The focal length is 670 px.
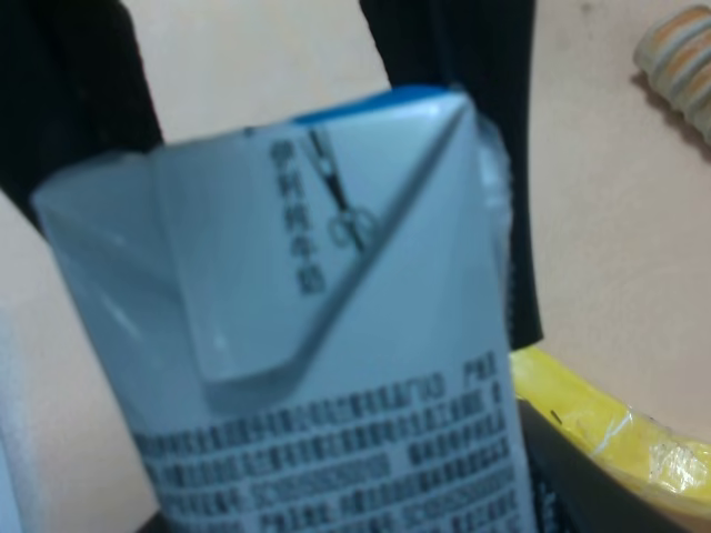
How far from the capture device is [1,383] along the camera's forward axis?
0.28 meters

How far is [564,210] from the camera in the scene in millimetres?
323
